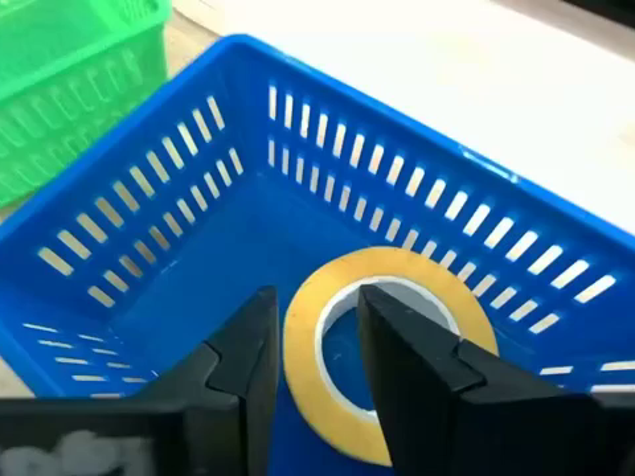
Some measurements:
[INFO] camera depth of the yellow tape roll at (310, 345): 13 centimeters
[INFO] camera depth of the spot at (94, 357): 12 centimeters
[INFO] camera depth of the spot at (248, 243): 17 centimeters
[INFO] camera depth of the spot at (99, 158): 12 centimeters
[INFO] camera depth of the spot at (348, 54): 22 centimeters
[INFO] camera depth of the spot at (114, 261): 14 centimeters
